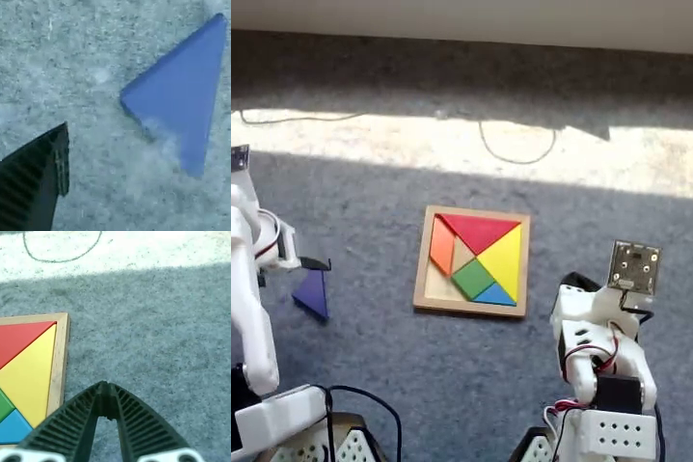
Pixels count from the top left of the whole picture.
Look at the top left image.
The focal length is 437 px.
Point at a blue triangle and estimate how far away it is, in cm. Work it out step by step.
Pixel: (182, 91)
Endpoints: (132, 81), (216, 96)
Size in pixels = √((216 − 132)² + (96 − 81)²) = 85 px
Real size ≈ 3.2 cm
Distance = focal length × real size / size in pixels = 437 × 3.2 / 85 = 16.5 cm
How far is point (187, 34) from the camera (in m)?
0.158
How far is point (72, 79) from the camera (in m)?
0.164
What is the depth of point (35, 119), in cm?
17.1
